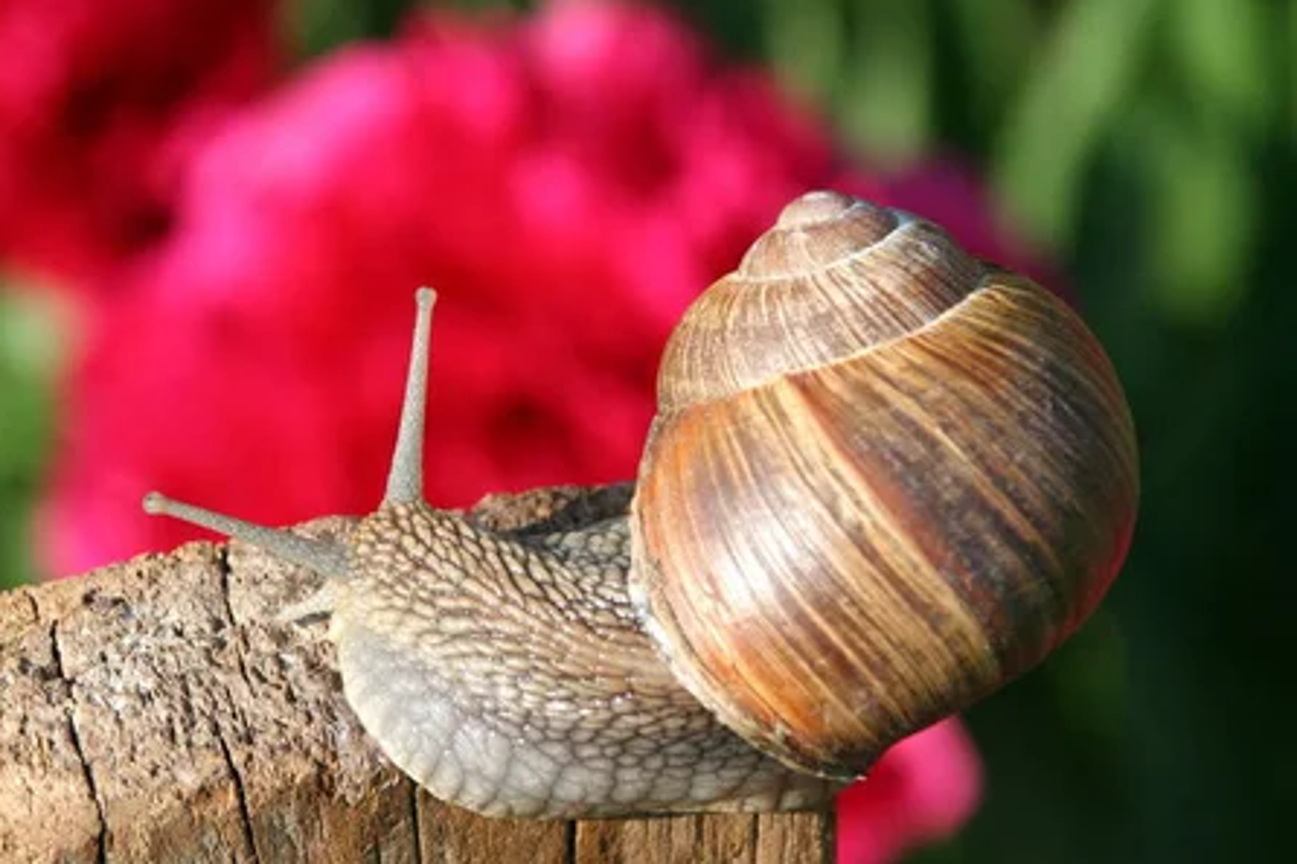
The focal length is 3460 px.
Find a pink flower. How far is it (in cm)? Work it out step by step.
Pixel: (463, 210)
Edge pixels: (53, 481), (777, 97)
Apparent size = sqrt((777 - 53)^2 + (481 - 97)^2) = 820 px
Real size: about 9.5 cm
Depth = focal length * real size / apparent size = 3460 * 9.5 / 820 = 40.1 cm
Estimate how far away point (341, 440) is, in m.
0.388
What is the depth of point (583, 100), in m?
0.421
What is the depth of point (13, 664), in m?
0.284
